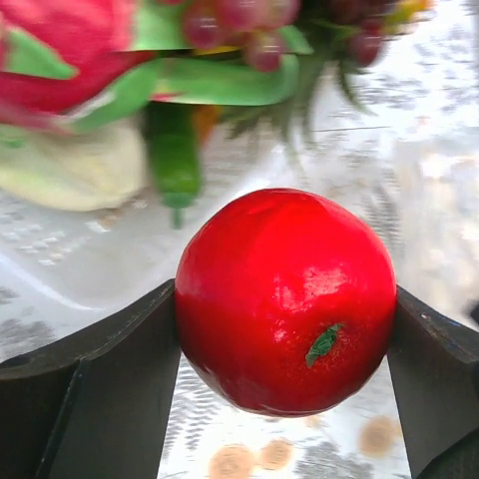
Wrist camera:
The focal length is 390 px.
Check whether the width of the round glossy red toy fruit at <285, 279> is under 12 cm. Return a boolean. true
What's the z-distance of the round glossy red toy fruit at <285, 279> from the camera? 10.4 cm
